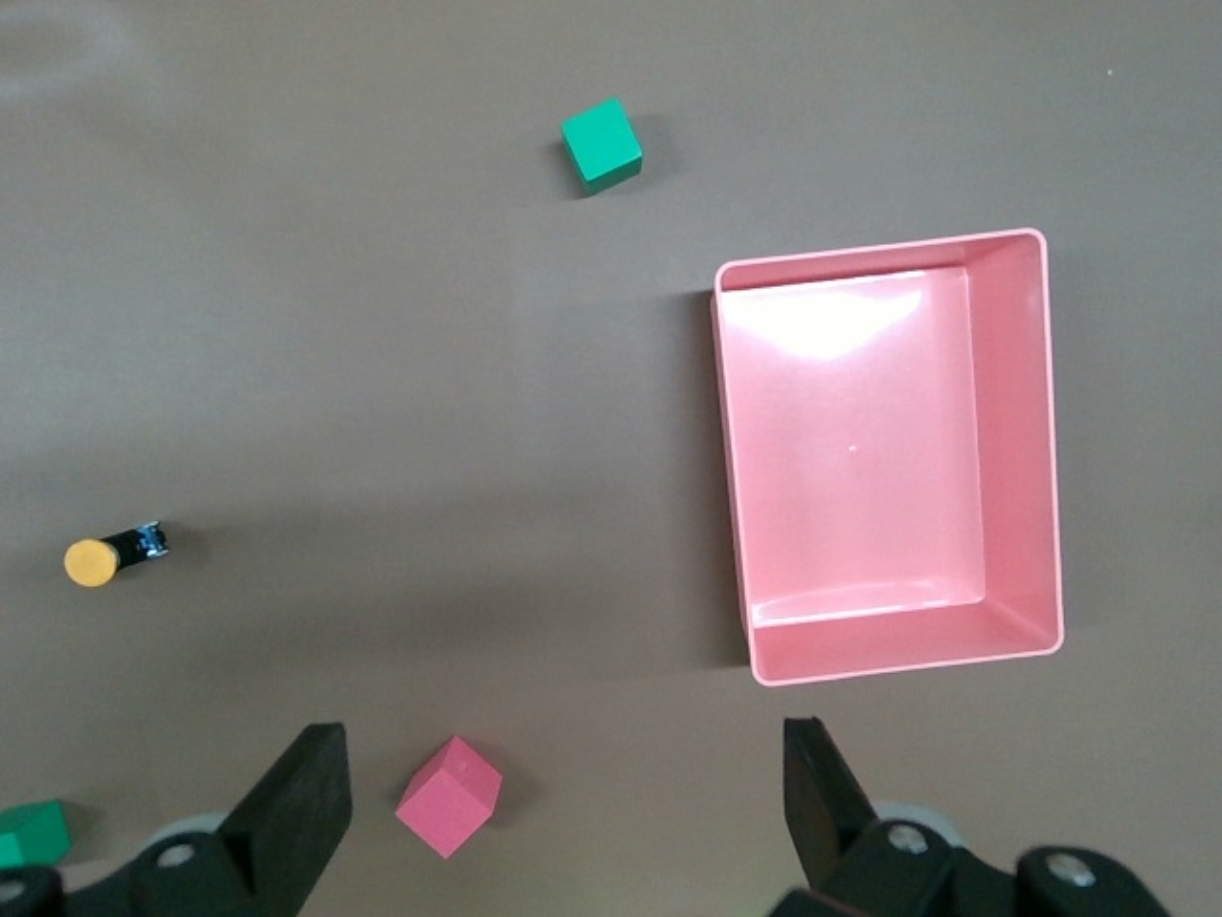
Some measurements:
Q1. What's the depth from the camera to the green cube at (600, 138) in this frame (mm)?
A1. 568 mm.

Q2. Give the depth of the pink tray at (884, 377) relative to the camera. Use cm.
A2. It's roughly 63.6 cm from the lens.

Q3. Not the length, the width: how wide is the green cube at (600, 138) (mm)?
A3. Close to 50 mm.

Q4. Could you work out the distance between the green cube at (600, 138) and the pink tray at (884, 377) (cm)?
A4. I'd say 30.9 cm.

